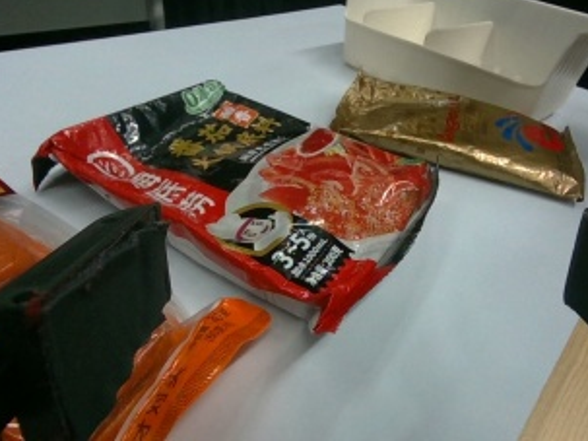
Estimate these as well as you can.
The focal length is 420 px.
<question>Check the length of the gold packet at <458, 136>. [cm] Round it.</question>
<answer>19 centimetres</answer>
<question>Camera-to-red-and-black packet at <247, 187> range in cm? Round it.</question>
<answer>23 centimetres</answer>
<question>Report the depth value at the gold packet at <458, 136>. [cm] Round it.</question>
<answer>32 centimetres</answer>
